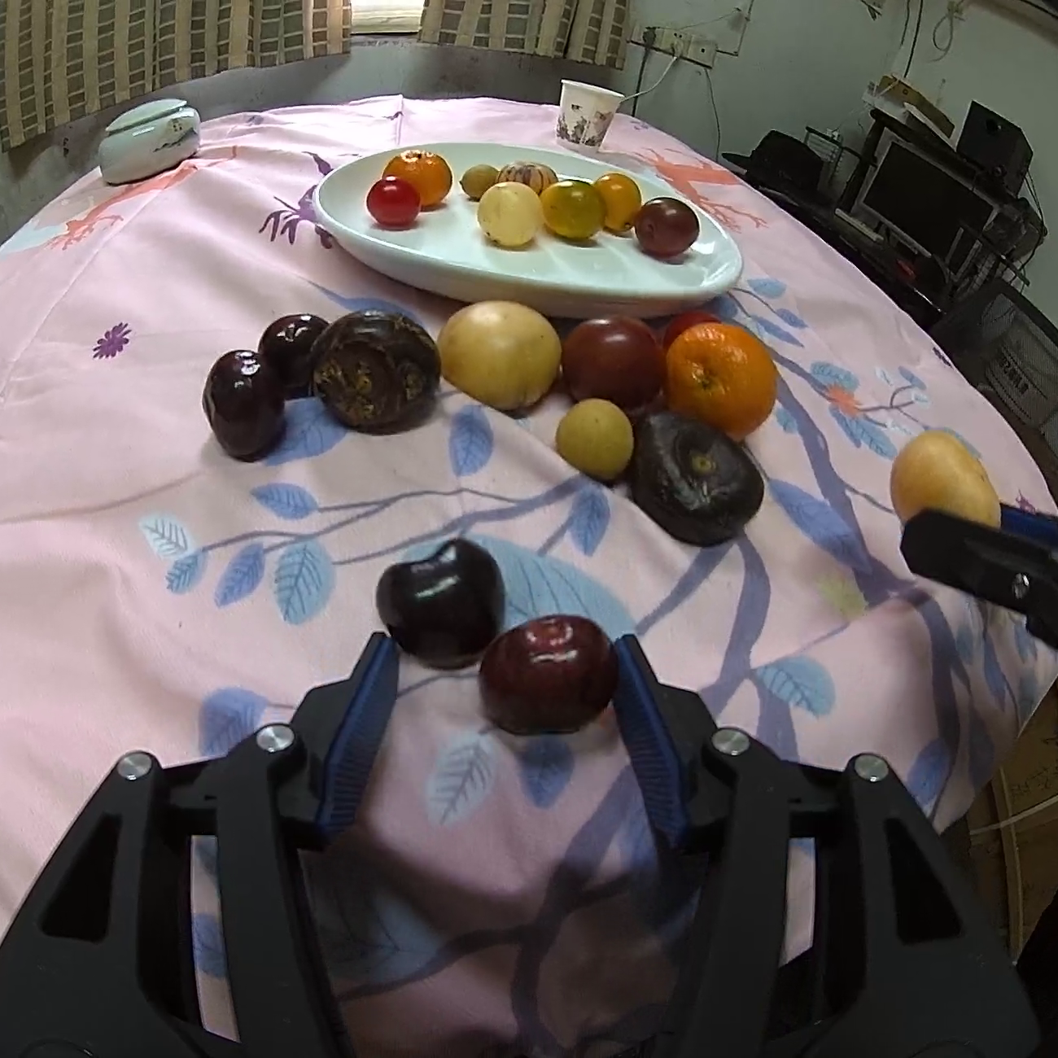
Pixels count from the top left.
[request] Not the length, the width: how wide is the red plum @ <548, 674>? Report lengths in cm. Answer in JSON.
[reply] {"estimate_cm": 3.1}
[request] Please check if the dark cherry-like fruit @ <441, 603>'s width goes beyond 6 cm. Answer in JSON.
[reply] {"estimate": false}
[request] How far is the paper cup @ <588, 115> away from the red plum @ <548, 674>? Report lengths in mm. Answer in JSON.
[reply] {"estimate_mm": 572}
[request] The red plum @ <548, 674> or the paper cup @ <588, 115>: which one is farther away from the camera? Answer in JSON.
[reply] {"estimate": "paper cup"}
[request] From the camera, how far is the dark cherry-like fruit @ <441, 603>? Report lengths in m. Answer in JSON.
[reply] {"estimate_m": 0.113}
